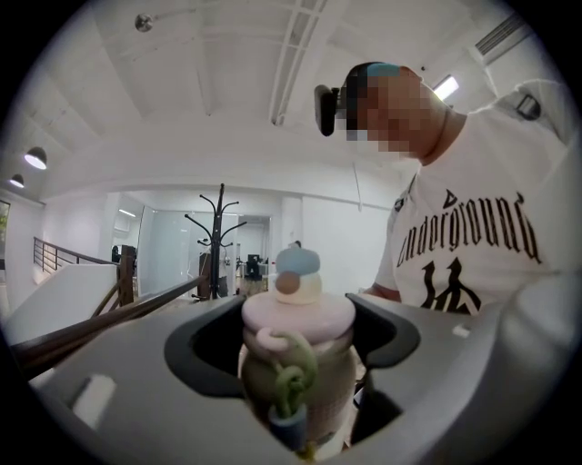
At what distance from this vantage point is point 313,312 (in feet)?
0.231

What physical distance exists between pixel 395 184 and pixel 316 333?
3.593 m

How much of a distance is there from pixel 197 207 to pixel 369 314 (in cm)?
422.1

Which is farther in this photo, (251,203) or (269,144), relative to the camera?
(251,203)

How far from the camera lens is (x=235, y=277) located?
11.056 ft

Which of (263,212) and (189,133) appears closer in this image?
(189,133)

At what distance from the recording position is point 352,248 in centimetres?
208.2

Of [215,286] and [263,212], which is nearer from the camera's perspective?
[215,286]

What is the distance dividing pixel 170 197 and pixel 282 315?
4697 millimetres

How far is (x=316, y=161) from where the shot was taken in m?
2.119

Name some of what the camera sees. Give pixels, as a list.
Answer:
- bottle (299,344)

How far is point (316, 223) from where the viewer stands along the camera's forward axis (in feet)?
6.488

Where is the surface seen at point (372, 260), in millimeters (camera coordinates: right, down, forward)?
(1378, 521, 2165)

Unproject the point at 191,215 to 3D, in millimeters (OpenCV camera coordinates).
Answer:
(-2783, -404, 3248)

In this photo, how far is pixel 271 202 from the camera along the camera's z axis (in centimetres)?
382.3

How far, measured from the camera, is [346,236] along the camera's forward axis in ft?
6.830

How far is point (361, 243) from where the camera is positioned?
2.147 m

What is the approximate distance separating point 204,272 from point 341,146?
10.112ft
